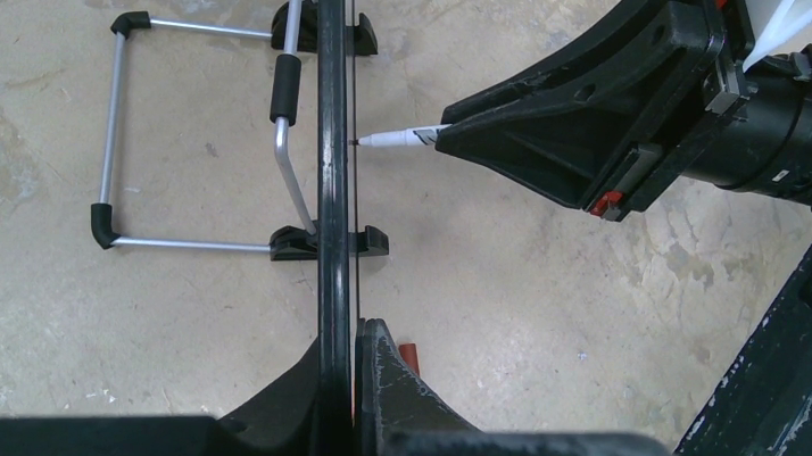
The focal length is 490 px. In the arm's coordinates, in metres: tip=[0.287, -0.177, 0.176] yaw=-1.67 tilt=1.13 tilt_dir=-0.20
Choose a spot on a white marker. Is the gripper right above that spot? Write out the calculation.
White marker: pixel (415, 135)
Spot straight below the gripper: (313, 357)
Gap right in the picture ≈ 0.042 m
Gap up in the picture ≈ 0.110 m
Picture right, in the arm's axes = (cos(yaw), sin(yaw)) = (cos(-1.67), sin(-1.67)) = (-0.099, -0.995)
Picture up, in the arm's axes = (-sin(yaw), cos(yaw)) = (0.995, -0.099)
Move = gap right × picture right + gap up × picture up = 0.042 × (-0.099, -0.995) + 0.110 × (0.995, -0.099) = (0.105, -0.053) m
Target = tip + move = (0.287, -0.177) + (0.105, -0.053) = (0.392, -0.230) m
Distance to move = √(0.105² + (-0.053)²) = 0.118 m
Lined up (within 0.02 m)? 0.118 ≥ 0.02, so no
